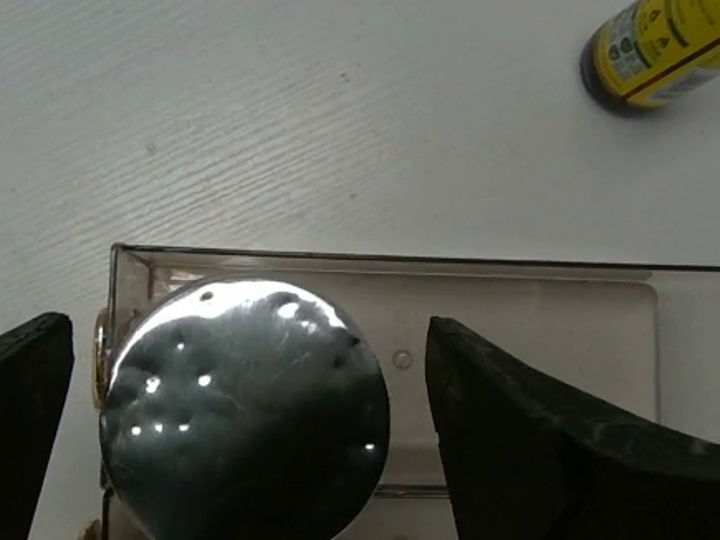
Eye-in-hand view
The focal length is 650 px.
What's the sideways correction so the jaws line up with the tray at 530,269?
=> Right by 0.119 metres
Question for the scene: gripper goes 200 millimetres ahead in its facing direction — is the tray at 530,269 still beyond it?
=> Nope
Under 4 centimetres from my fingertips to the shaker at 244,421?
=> Yep
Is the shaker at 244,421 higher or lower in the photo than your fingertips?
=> Lower
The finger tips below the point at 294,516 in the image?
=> Nope
